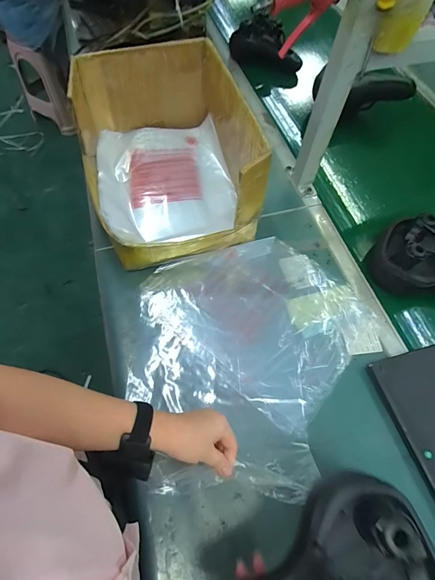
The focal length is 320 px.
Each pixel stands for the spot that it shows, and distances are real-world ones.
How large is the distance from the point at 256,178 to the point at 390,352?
403 mm

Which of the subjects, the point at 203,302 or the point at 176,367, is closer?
the point at 176,367

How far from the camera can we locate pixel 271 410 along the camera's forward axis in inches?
21.30

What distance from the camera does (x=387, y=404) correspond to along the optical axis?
0.553 m

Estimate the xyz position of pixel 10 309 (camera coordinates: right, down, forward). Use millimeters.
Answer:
(-933, 87, 1399)

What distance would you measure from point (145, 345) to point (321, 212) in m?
0.507

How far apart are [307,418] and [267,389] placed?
79 millimetres

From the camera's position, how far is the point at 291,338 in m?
0.608

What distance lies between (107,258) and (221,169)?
352 millimetres

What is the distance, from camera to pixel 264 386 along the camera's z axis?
0.561m

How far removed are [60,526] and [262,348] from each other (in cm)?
42.9

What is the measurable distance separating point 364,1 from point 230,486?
751mm

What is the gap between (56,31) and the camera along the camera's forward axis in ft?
4.099

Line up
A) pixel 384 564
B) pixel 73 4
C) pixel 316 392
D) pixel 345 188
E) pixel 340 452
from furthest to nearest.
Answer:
pixel 73 4
pixel 345 188
pixel 316 392
pixel 340 452
pixel 384 564

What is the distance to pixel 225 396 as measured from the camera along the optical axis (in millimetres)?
553

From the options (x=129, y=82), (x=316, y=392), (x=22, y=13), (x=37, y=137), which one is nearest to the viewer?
(x=316, y=392)

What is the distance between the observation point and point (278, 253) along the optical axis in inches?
27.43

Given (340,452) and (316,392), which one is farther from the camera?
(316,392)

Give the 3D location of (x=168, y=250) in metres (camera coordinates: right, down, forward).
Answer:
(-0.097, -0.077, 0.618)

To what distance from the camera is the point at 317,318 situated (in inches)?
24.66

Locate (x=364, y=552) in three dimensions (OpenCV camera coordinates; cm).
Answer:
(15.4, 27.6, 33.8)

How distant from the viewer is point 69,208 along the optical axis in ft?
5.146

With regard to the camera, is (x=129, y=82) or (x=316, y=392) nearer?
(x=316, y=392)
